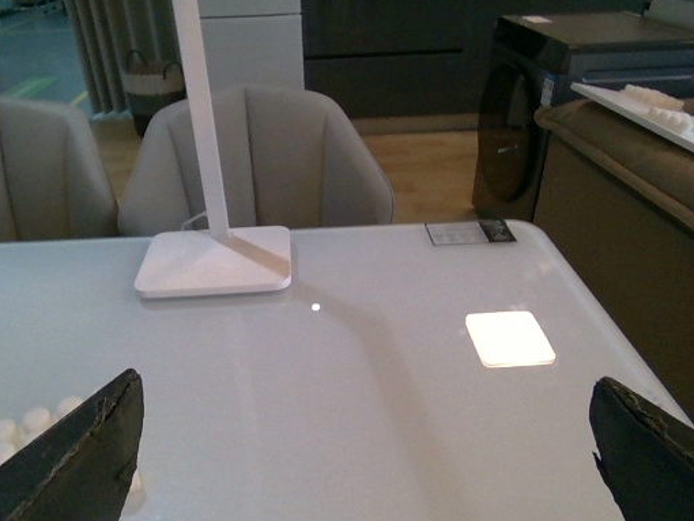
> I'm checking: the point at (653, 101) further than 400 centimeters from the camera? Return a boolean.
false
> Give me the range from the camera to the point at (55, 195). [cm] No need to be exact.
103 centimeters
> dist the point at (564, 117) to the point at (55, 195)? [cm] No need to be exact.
147 centimeters
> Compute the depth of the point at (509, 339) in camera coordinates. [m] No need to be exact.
0.68 meters
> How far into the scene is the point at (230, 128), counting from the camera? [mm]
1058 millimeters
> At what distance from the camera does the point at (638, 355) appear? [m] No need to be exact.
0.66 meters
